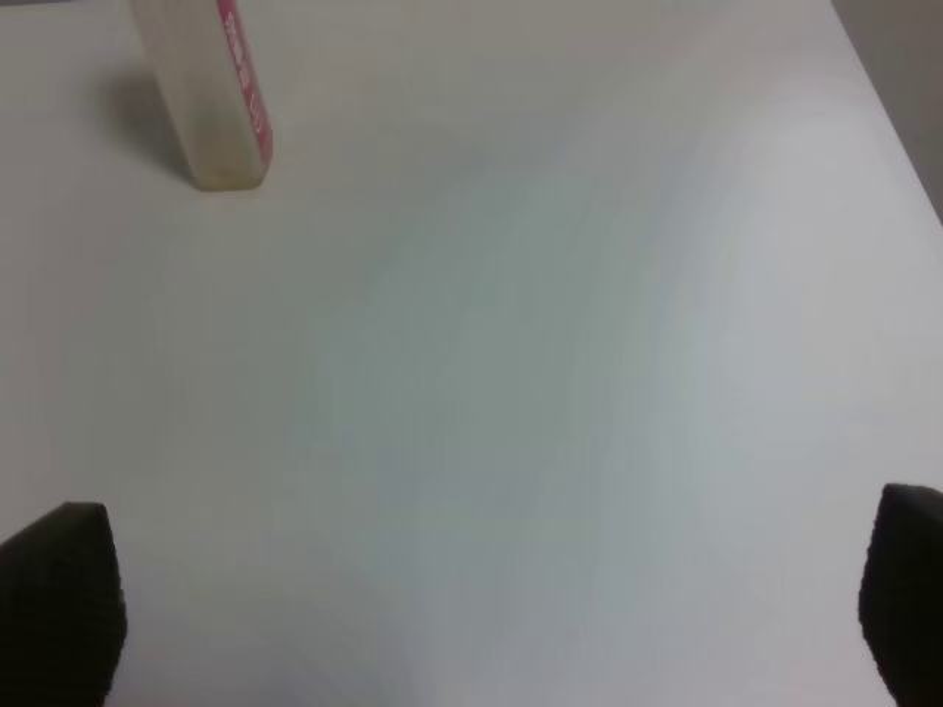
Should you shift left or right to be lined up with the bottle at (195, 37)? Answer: left
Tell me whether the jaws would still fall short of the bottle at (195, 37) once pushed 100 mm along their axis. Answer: yep
